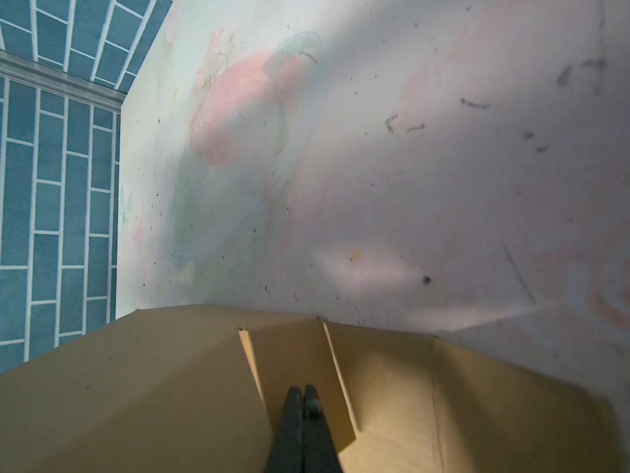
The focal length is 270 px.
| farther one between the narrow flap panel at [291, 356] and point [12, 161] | Point [12, 161]. |
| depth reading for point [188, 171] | 27.4 cm. |
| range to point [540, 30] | 8.7 cm. |
